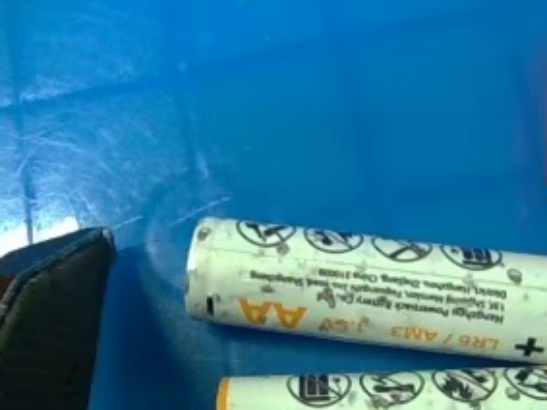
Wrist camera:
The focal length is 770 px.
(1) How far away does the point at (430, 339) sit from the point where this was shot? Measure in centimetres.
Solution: 9.6
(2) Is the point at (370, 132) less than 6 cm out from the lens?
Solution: no
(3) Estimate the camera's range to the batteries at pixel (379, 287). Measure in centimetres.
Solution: 9.5
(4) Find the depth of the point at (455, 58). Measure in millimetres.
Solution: 113
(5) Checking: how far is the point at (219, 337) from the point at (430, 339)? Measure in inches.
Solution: 1.1
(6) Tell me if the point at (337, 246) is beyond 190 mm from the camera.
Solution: no
